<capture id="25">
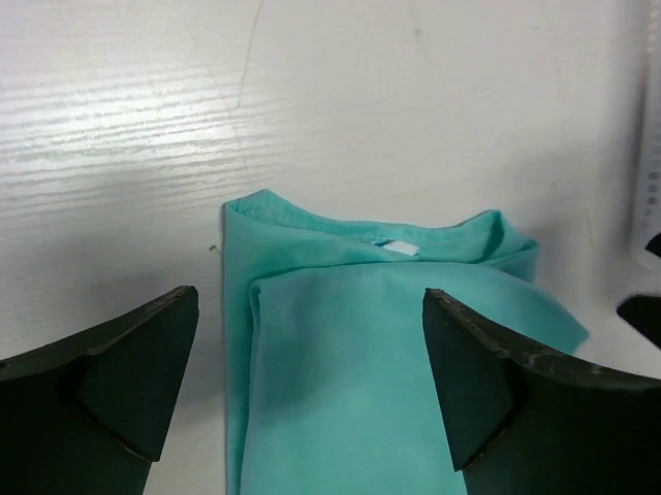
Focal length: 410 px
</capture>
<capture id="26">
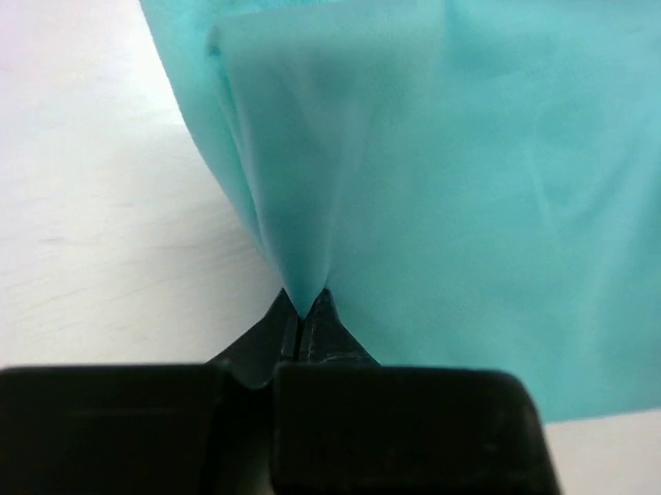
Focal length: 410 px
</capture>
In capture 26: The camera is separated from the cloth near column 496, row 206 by 0.172 m.
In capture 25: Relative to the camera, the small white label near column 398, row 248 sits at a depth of 0.257 m.
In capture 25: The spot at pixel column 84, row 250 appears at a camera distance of 0.182 m.
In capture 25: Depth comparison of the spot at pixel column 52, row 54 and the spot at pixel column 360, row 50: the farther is the spot at pixel column 360, row 50.
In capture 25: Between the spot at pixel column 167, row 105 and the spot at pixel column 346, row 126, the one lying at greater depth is the spot at pixel column 346, row 126.
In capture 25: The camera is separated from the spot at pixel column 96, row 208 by 0.181 m.
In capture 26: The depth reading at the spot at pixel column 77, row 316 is 0.186 m.
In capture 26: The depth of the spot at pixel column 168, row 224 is 0.173 m.
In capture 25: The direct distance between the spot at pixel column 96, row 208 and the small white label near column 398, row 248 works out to 0.168 m.
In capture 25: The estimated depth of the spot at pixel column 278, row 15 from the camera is 0.201 m.
